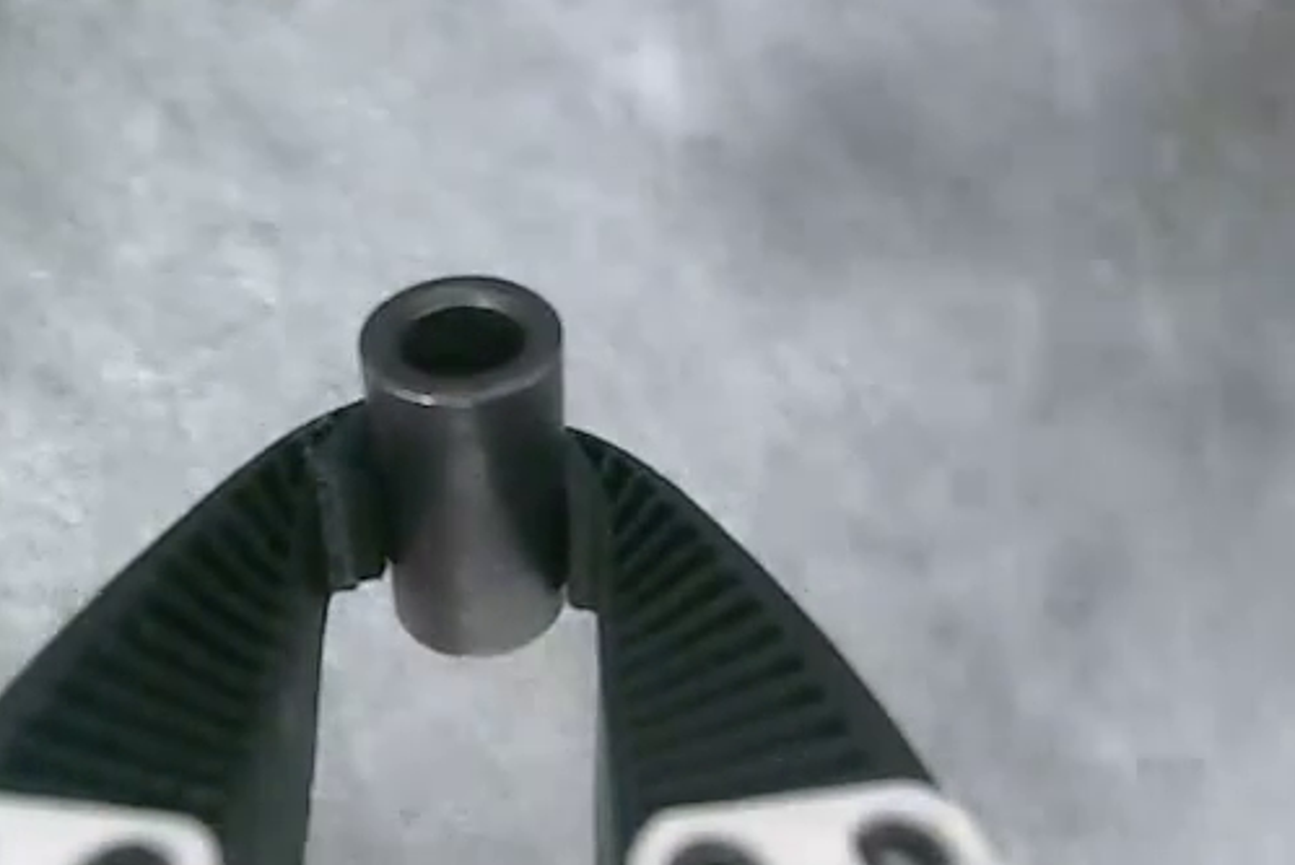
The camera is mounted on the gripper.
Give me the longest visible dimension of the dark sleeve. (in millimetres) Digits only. 41
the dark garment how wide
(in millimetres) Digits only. No dark garment in this image
